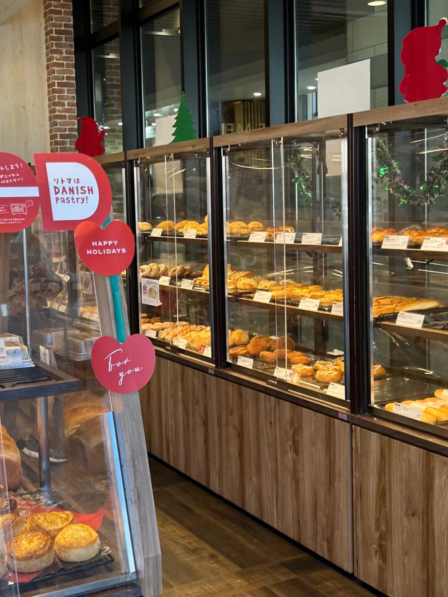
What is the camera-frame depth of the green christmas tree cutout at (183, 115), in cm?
502.0
